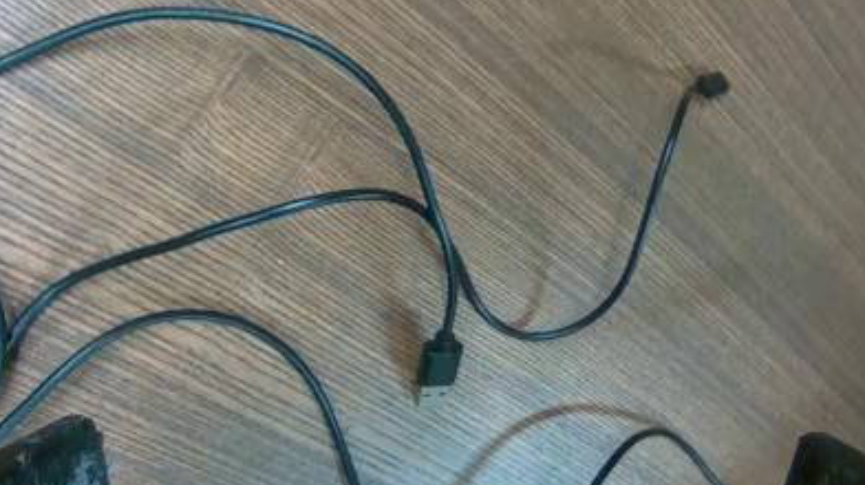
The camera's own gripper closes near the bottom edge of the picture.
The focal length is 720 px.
How much distance separates the camera from the plug near [442, 351]? Measure in mm.

262 mm

Sighting down the gripper, is the plug near [442, 351] within 50 mm of that line? (Y/N)

N

